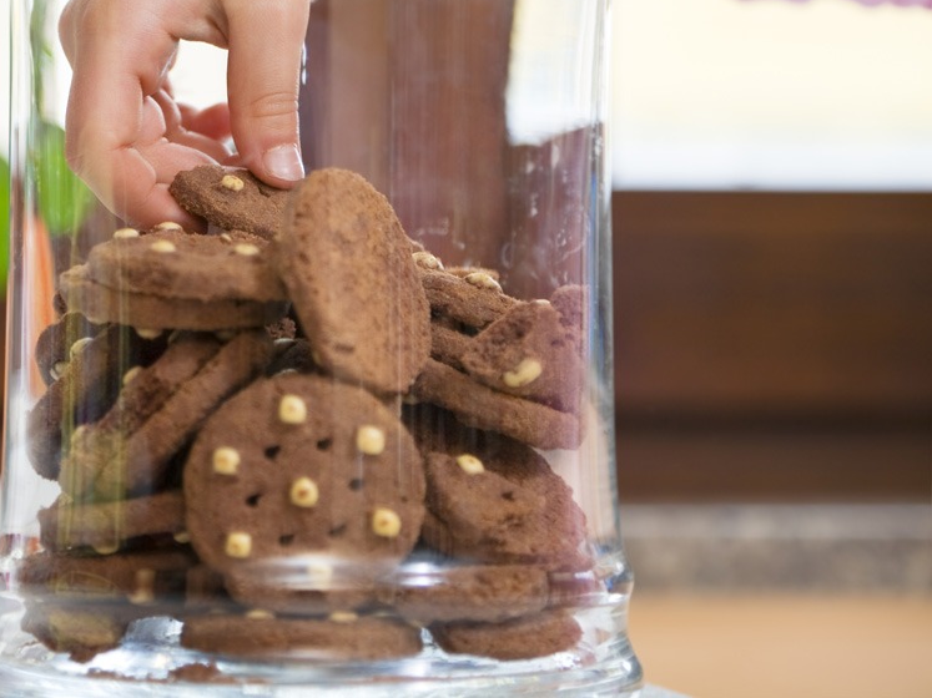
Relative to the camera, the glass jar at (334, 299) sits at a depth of 20.4 in.
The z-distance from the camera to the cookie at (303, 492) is 20.2 in.
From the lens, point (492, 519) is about 20.9 in away.
